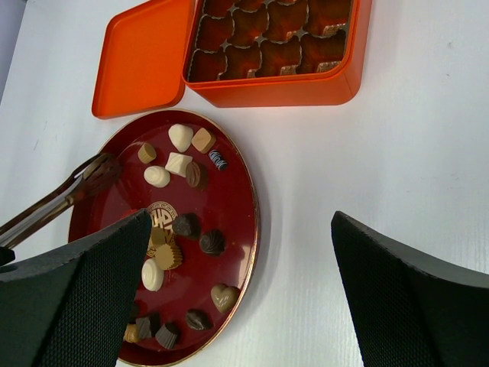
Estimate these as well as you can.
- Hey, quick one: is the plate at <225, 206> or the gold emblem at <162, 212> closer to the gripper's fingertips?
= plate
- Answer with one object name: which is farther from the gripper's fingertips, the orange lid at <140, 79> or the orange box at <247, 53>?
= orange lid
